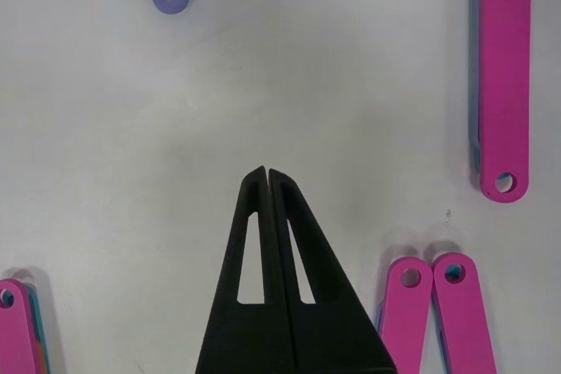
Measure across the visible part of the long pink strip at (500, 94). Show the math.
Real size: about 2.1 cm
Endpoints: (478, 94), (529, 94)
Apparent size = 529 - 478 = 51 px
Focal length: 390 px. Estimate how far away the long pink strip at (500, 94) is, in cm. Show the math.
Distance = focal length * real size / apparent size = 390 * 2.1 / 51 = 16.1 cm
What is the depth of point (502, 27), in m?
0.17
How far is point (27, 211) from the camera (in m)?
0.20
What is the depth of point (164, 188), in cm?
19.0
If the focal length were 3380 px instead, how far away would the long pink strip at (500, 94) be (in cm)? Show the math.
Distance = focal length * real size / apparent size = 3380 * 2.1 / 51 = 139.2 cm
